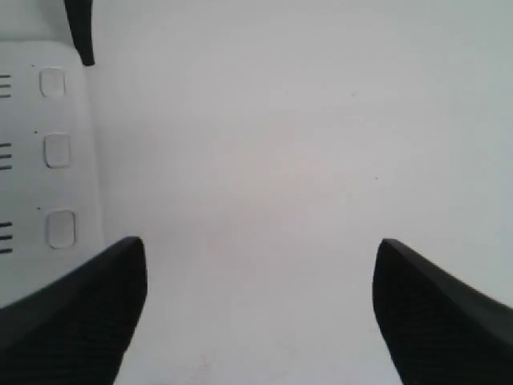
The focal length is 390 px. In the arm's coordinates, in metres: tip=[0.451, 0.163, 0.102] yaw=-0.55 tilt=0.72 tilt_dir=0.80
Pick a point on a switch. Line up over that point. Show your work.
Switch: pixel (59, 222)
Where the gripper would land: (214, 301)
Gap right in the image ≈ -0.081 m
Gap up in the image ≈ 0.035 m
Image right, in the arm's axes = (cos(yaw), sin(yaw)) = (cos(-0.55), sin(-0.55)) = (0.853, -0.523)
Image up, in the arm's axes = (-sin(yaw), cos(yaw)) = (0.523, 0.853)
Move = gap right × image right + gap up × image up = -0.081 × (0.853, -0.523) + 0.035 × (0.523, 0.853) = (-0.051, 0.072) m
New position = tip + move = (0.451, 0.163) + (-0.051, 0.072) = (0.400, 0.235) m
Length of the move = √((-0.051)² + 0.072²) = 0.088 m
Already lined up (within 0.02 m)? 0.088 ≥ 0.02, so no
